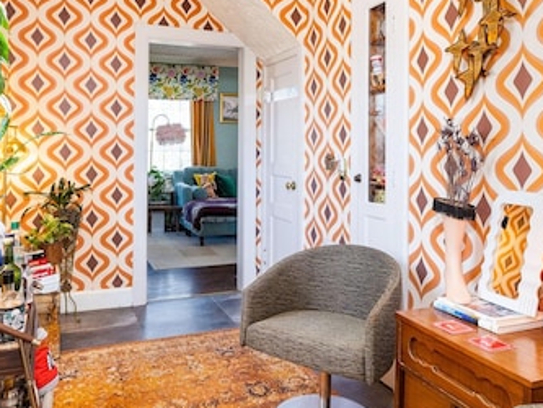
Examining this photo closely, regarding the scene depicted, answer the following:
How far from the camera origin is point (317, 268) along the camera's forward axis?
108 inches

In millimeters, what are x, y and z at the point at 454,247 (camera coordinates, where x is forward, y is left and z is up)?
(2117, -757, -172)

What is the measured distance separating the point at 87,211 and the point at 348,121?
2273 mm

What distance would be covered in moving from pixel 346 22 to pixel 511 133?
150 cm

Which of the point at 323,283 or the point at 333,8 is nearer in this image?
the point at 323,283

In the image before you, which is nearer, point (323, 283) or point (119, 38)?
point (323, 283)

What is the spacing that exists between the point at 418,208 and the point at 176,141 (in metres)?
6.57

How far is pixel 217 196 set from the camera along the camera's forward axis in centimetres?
795

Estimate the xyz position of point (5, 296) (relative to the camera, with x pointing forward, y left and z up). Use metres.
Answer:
(1.84, 0.96, -0.33)

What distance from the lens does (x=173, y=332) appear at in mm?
3721

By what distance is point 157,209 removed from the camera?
7854mm

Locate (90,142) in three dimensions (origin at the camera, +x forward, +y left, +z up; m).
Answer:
(4.04, 1.48, 0.51)

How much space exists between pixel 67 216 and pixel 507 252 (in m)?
2.99

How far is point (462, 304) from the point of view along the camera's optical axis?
6.62 feet

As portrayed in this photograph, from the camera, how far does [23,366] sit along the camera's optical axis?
67.9 inches

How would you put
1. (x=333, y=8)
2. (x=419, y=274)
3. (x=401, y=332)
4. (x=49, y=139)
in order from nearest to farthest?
1. (x=401, y=332)
2. (x=419, y=274)
3. (x=333, y=8)
4. (x=49, y=139)

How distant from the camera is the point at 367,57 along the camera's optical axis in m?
2.96

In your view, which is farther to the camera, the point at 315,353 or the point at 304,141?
the point at 304,141

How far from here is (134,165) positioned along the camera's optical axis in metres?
4.21

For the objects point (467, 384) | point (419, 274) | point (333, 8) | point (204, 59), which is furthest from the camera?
point (204, 59)

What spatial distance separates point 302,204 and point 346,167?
699 mm

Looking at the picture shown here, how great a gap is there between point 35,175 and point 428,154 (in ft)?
9.73

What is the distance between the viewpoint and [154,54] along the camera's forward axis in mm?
7494
